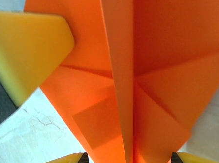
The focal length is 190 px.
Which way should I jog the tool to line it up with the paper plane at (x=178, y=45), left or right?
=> Right
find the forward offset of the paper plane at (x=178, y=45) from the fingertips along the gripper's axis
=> 1.3cm
